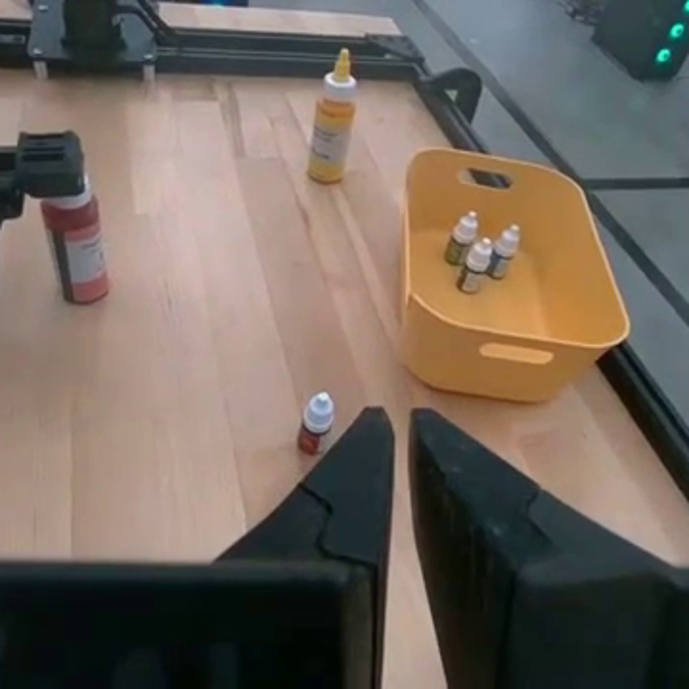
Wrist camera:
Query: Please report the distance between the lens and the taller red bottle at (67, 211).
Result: 39.2 centimeters.
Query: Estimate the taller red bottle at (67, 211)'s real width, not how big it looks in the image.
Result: 3.2 centimeters.
